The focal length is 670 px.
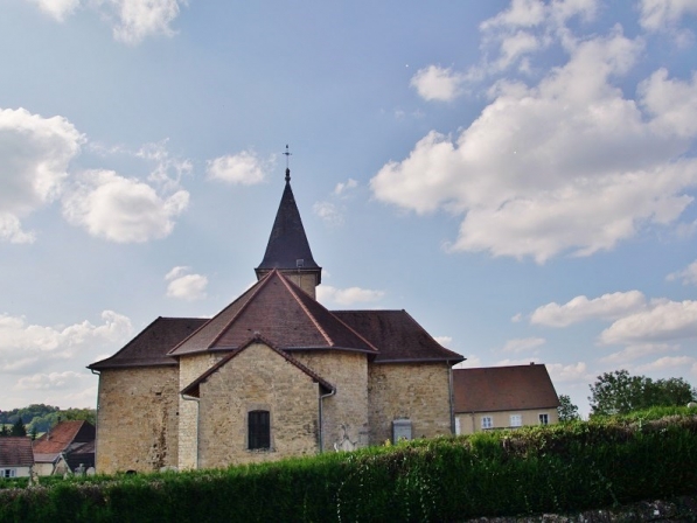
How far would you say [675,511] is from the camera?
10.2m

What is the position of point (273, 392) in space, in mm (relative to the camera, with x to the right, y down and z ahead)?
(-1924, 3390, 17202)

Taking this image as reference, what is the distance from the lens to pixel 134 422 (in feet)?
79.2

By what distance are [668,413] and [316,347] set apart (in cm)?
1048

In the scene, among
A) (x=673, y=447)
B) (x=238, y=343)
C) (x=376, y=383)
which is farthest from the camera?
(x=376, y=383)

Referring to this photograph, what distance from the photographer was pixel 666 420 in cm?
1076

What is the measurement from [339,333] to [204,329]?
176 inches

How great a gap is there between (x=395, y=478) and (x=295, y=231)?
24088mm

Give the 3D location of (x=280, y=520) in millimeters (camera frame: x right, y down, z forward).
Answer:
(-1069, 4088, 10540)

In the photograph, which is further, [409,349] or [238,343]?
[409,349]

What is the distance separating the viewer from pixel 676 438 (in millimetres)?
10427

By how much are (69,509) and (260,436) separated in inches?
255

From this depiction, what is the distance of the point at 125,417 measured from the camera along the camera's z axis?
24228mm

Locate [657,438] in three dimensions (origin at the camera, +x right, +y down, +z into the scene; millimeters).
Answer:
(4915, 2813, 10472)

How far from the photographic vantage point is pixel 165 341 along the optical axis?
2568cm

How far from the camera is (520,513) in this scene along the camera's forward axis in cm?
1035

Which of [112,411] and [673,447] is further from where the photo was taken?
[112,411]

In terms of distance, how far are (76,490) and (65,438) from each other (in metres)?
55.5

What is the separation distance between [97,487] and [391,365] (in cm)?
1453

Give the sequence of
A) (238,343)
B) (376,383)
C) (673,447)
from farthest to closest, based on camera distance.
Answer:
1. (376,383)
2. (238,343)
3. (673,447)

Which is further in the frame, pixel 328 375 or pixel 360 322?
pixel 360 322

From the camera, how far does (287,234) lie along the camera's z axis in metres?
33.8

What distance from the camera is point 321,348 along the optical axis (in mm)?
19599
